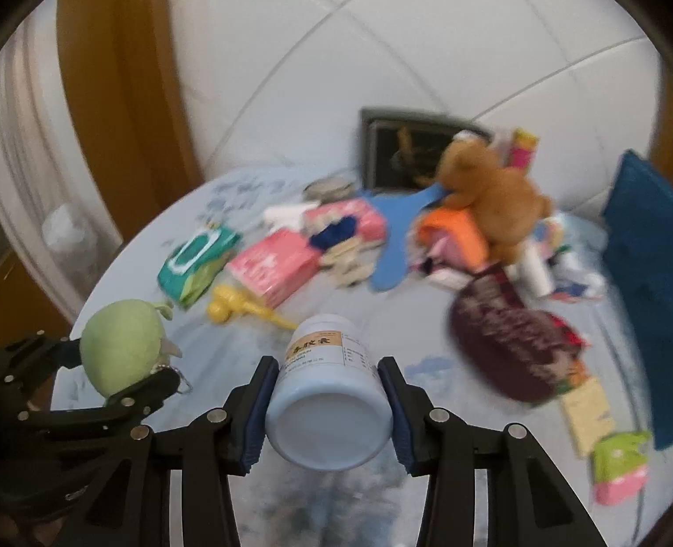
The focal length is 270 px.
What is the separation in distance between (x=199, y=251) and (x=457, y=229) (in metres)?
0.389

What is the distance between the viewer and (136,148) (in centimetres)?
55.6

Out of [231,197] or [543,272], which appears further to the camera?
[231,197]

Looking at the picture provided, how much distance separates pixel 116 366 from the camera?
99mm

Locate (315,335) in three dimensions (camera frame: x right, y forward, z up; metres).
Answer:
(-0.009, 0.113, -0.026)

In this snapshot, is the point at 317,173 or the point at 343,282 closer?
the point at 343,282

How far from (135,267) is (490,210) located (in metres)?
0.636

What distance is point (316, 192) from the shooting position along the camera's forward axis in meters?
0.499

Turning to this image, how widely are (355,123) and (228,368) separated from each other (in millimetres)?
617

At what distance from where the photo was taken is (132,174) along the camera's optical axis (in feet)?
2.008

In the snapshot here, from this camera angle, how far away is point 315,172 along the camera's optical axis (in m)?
0.672

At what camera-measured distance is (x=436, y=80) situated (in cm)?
49.6

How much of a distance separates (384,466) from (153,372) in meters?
0.234

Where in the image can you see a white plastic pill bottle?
[330, 397]

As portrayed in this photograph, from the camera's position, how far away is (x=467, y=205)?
36.8 centimetres

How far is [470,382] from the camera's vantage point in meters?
0.285

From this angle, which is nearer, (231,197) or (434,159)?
(434,159)

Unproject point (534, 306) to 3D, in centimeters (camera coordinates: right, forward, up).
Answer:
(32.8, 36.1, -4.8)
